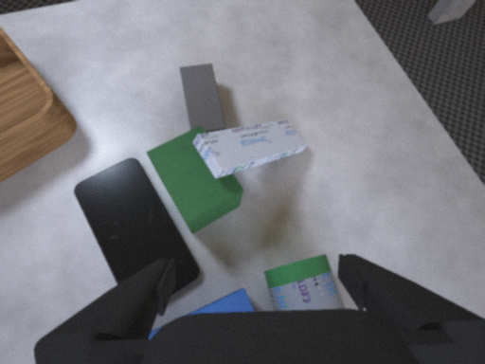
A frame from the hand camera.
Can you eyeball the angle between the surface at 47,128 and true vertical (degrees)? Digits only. 0
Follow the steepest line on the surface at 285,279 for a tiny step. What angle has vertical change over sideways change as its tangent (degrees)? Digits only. 38
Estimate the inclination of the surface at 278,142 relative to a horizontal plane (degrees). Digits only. 29
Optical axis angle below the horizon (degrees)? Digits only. 69
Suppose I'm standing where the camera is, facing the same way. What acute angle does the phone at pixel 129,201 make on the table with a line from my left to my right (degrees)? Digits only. 57
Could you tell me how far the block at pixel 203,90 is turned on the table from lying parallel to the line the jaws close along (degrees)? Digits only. 79
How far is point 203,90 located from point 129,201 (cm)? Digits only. 14.7
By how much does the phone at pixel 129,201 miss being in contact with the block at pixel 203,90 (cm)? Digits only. 6.1
